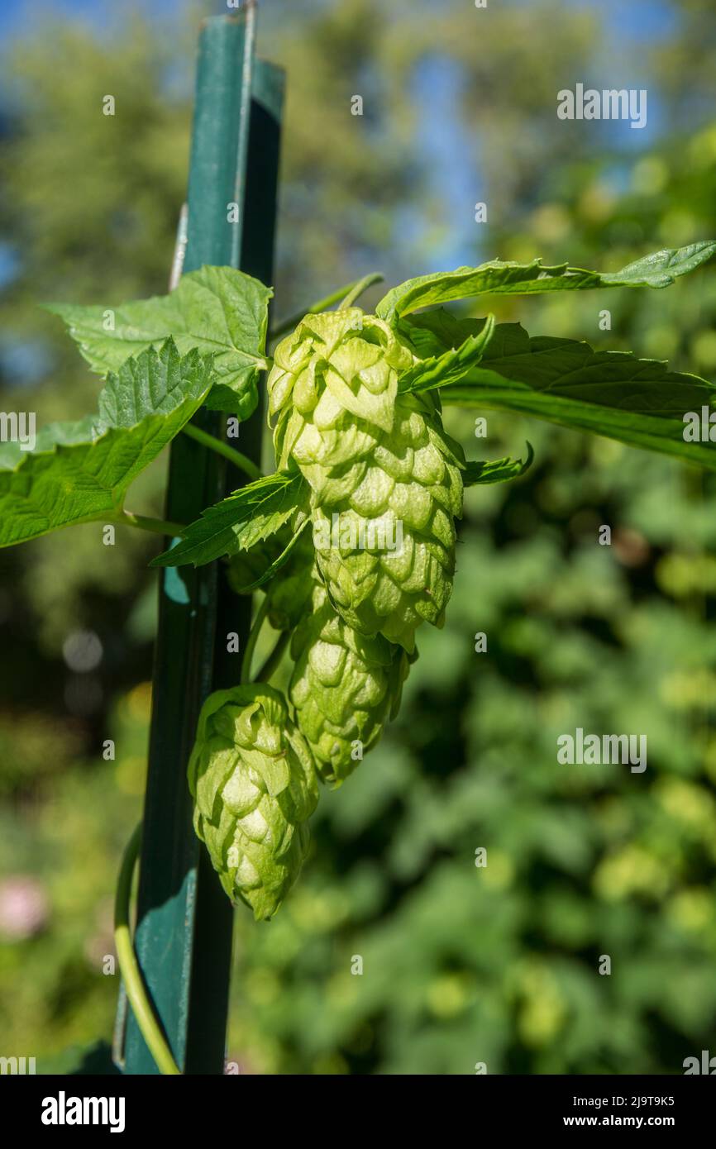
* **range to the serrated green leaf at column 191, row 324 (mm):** 358
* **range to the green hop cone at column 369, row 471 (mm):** 295
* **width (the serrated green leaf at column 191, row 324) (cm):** 3
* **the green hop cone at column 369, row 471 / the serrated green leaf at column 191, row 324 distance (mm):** 85
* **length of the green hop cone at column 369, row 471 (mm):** 68
